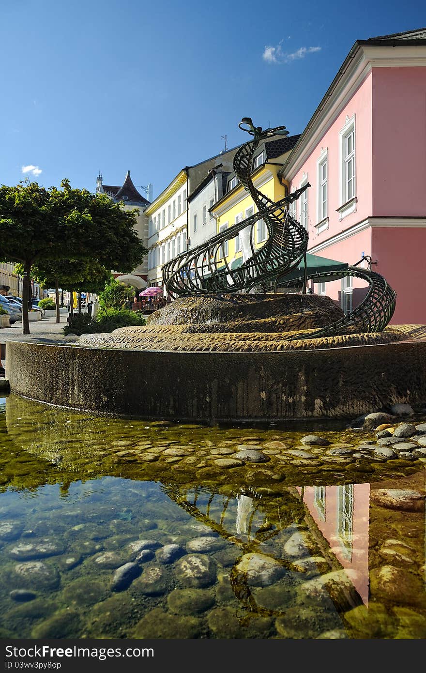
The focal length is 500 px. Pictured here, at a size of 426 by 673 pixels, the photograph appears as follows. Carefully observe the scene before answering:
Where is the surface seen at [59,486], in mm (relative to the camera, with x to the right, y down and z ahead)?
(-927, 906, 2998)

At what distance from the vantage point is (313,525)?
2354 millimetres

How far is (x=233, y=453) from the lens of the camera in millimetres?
3635

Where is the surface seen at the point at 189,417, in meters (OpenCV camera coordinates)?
(-0.24, 0.79, 4.88)

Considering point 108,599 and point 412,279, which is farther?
point 412,279

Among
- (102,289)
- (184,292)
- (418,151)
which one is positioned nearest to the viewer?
(184,292)

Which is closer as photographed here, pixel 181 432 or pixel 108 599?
pixel 108 599

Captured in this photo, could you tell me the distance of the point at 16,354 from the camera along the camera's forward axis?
690cm

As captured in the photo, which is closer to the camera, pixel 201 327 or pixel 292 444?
pixel 292 444

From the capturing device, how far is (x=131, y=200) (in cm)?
5959

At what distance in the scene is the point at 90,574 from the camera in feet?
6.35

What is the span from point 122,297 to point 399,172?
46.8 ft

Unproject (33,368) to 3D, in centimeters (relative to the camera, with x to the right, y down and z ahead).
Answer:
(-229, 41, 633)

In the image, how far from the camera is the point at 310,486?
9.54ft

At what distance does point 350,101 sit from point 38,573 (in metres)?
12.9

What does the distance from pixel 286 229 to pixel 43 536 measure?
237 inches

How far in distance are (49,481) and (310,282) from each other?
13.9m

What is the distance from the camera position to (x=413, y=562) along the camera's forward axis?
1.95 metres

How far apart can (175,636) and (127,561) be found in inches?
21.0

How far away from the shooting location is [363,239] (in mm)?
11383

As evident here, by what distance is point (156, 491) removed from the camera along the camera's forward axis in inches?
114

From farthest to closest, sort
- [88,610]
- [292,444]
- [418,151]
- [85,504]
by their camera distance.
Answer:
[418,151] > [292,444] > [85,504] > [88,610]

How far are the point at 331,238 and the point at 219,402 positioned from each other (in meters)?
9.96
